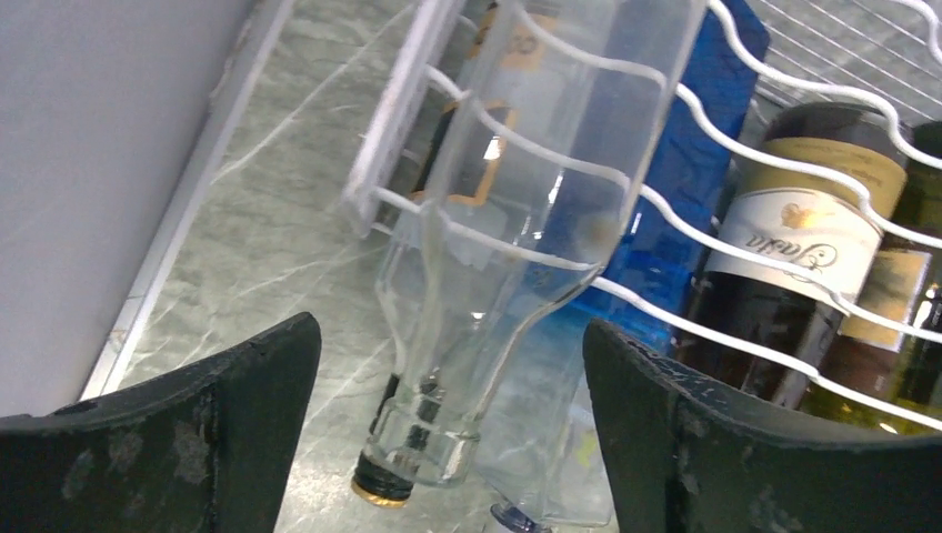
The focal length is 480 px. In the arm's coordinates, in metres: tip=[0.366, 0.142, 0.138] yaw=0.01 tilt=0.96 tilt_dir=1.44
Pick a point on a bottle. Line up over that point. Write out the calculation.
Bottle: at (884, 363)
Going straight down, the gripper lands at: (413, 312)
Gap right in the picture ~ 0.256 m
Gap up in the picture ~ -0.026 m
Picture right, in the arm's axes = (cos(yaw), sin(yaw)) = (cos(0.01), sin(0.01)) = (1.000, 0.010)
Picture up, in the arm's axes = (-sin(yaw), cos(yaw)) = (-0.010, 1.000)
Move = gap right * picture right + gap up * picture up = 0.256 * (1.000, 0.010) + (-0.026) * (-0.010, 1.000) = (0.256, -0.023) m
Target = tip + move = (0.366, 0.142) + (0.256, -0.023) = (0.622, 0.119) m
Length of the move = sqrt(0.256**2 + (-0.023)**2) = 0.257 m
Already lined up (within 0.02 m)? 0.257 >= 0.02, so no
